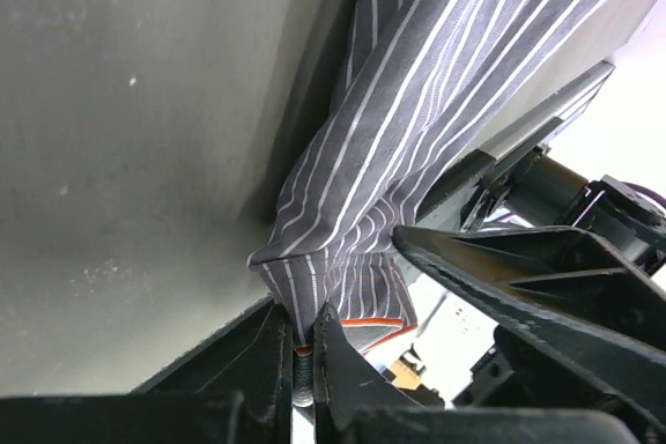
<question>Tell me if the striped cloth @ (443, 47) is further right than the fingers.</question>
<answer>yes</answer>
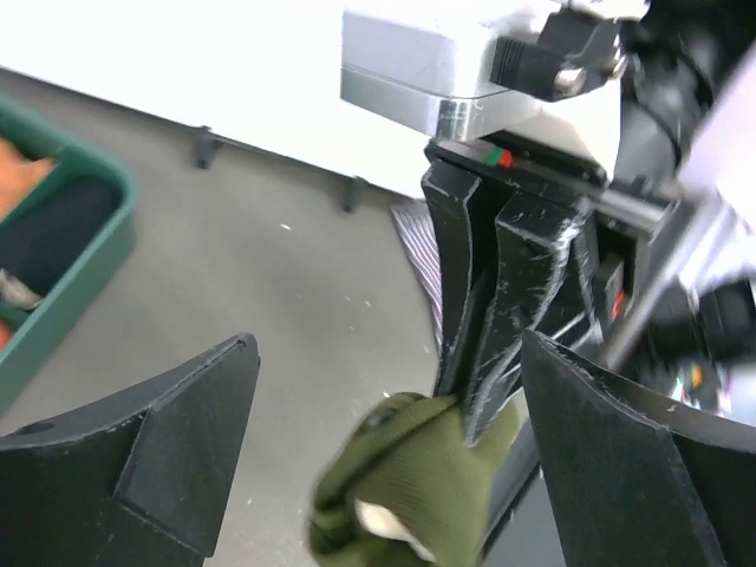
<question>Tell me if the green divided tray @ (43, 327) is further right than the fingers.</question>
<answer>no</answer>
